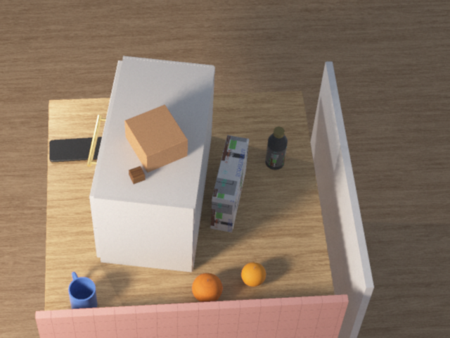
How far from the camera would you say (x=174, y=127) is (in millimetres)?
2457

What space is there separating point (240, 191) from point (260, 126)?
24.6 cm

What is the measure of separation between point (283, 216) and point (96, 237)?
0.519m

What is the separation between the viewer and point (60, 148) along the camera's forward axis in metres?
2.857

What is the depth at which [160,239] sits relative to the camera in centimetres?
254.0

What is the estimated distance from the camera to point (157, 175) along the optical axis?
245.9cm

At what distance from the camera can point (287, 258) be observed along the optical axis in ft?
8.843

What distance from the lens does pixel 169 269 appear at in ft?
8.723

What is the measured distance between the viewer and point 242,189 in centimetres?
281.3

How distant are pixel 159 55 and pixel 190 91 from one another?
149.0 cm

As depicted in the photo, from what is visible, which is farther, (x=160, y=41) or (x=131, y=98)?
(x=160, y=41)

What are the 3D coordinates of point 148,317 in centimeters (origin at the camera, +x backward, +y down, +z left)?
(-249.9, 36.4, 18.9)

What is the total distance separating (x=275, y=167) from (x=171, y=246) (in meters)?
0.443

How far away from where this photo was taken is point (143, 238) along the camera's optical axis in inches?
100.11

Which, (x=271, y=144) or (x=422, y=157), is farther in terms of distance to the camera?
(x=422, y=157)

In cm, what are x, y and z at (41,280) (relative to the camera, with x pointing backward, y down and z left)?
(-347.5, 38.0, 62.6)

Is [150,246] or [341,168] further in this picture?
[341,168]
